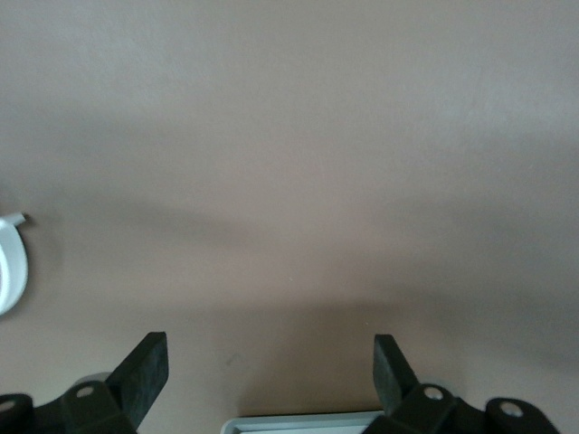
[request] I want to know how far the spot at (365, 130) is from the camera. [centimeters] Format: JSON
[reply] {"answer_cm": 32.7}
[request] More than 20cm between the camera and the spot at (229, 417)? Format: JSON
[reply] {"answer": true}
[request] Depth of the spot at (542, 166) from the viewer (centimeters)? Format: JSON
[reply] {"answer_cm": 32.8}
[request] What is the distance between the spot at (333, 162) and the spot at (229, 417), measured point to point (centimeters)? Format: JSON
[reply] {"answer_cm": 32.5}
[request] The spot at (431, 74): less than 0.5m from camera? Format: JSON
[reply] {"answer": true}
